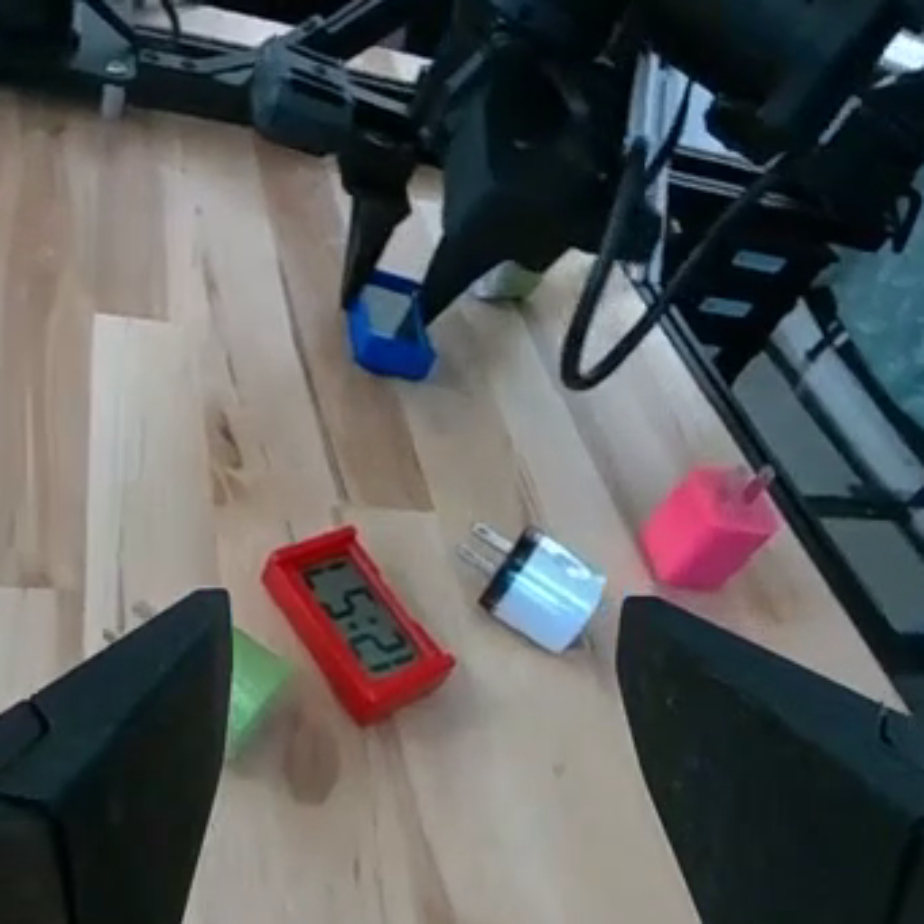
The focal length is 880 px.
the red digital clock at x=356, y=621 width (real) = 0.04 meters
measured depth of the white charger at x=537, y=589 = 0.30 meters
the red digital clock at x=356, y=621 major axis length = 0.07 meters
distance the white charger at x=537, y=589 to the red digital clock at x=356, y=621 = 0.06 meters
